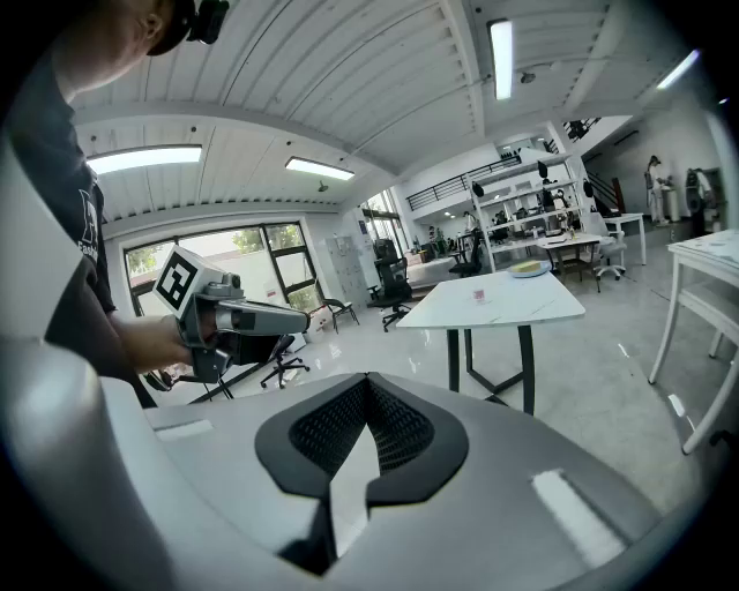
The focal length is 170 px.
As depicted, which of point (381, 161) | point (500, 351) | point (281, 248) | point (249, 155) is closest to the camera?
point (500, 351)

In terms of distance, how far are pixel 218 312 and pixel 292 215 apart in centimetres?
412.9

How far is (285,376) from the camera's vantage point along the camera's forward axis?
2.095 m

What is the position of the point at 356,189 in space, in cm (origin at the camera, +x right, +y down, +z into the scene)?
(-37.0, -254.2, 405.8)

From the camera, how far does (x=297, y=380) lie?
1.955 meters

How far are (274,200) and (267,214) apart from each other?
0.322 m

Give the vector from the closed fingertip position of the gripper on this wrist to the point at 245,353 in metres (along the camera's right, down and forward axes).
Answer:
(-0.169, 0.036, 0.099)

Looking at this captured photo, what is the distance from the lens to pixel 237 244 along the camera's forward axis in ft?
9.323

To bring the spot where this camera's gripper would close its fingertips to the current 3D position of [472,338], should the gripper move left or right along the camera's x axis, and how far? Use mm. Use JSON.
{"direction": "right", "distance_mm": 1058}

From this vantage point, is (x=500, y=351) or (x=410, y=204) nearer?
(x=500, y=351)

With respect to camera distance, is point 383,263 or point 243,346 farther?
point 383,263

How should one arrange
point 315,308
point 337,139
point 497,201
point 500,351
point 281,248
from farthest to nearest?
point 315,308
point 281,248
point 497,201
point 337,139
point 500,351

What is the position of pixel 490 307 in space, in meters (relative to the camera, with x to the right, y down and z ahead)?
(0.475, 0.070, 0.615)

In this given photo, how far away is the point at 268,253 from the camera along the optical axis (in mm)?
3288

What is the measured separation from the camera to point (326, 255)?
147.22 inches

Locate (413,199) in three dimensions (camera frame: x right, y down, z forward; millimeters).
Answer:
(1631, -3446, 6066)

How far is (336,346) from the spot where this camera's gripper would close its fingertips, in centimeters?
269.5

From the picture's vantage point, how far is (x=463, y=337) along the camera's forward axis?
1.708 m

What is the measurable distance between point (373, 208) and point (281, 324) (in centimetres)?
595.9

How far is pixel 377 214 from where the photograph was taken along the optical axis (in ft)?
18.155

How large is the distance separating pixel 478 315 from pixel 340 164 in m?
3.317

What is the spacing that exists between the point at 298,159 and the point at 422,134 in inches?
85.86

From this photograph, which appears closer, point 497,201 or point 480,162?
point 497,201

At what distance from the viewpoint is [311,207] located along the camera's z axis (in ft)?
12.608

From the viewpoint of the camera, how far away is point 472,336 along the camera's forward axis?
1.653 m

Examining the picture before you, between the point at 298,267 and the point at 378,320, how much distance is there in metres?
2.236

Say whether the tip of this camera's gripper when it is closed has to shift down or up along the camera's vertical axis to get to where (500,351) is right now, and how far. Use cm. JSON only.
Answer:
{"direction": "down", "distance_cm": 48.1}
